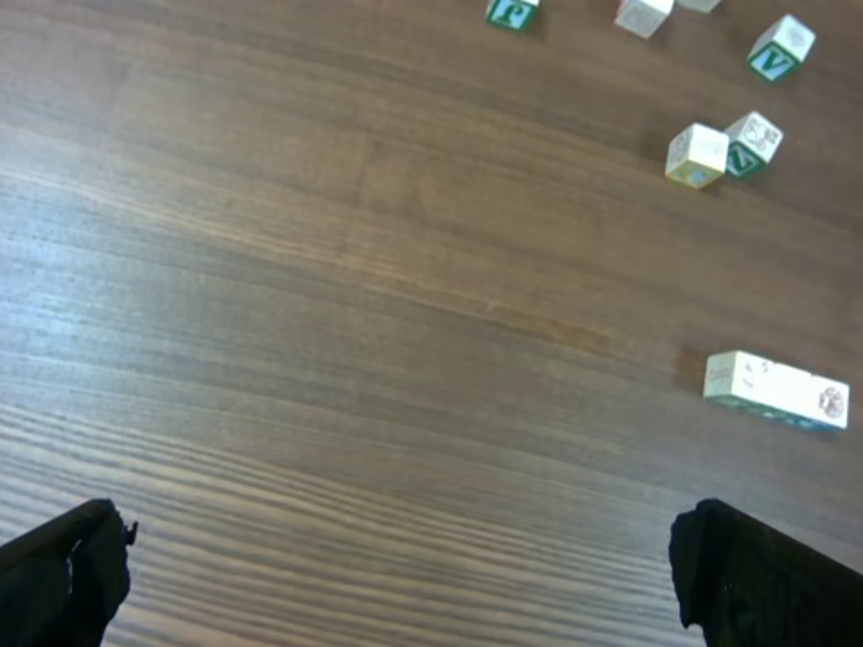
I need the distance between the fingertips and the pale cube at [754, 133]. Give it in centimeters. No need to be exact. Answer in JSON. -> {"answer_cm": 45}
